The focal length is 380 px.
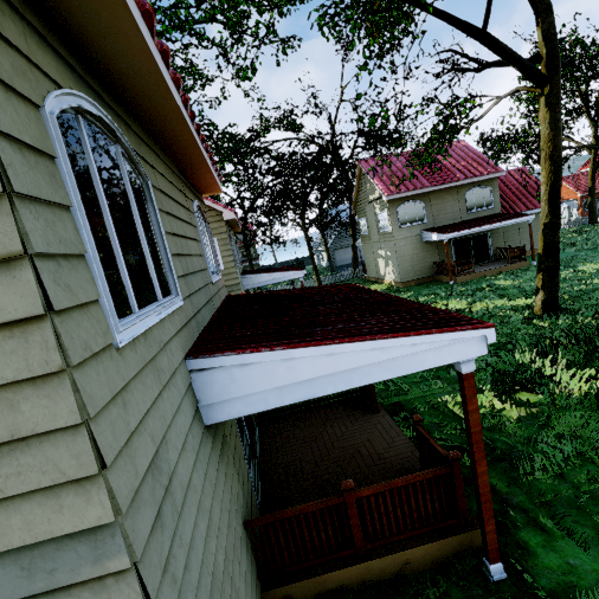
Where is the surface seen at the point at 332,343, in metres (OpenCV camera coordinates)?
(0.33, 0.46, 3.84)

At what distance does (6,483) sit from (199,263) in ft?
15.4

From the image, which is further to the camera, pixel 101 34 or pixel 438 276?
pixel 438 276

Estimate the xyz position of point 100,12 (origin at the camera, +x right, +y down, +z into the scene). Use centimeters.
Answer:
(-124, -178, 244)

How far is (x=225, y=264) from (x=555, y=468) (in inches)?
529

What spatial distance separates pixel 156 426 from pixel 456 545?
4493 millimetres

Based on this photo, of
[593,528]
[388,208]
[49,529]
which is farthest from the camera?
[388,208]

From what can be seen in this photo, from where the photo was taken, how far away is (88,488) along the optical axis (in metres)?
1.70

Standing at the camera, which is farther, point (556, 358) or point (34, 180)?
point (556, 358)

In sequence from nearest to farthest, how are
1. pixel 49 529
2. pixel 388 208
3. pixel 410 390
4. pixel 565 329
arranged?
pixel 49 529, pixel 410 390, pixel 565 329, pixel 388 208

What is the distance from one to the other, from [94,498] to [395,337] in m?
2.98

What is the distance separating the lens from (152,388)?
256cm

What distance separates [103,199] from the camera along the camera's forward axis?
2625 mm

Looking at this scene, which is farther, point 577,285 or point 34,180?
point 577,285

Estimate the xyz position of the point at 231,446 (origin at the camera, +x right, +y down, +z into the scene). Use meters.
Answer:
(-0.91, 1.99, 5.03)

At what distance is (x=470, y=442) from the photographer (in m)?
4.32

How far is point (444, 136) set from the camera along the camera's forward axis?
1771 centimetres

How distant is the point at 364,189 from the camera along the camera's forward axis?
99.4ft

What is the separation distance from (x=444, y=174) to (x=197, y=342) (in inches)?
1039

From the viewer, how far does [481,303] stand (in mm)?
17725

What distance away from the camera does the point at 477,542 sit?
16.0 feet

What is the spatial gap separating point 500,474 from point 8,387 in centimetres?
707

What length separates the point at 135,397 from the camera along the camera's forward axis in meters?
2.26
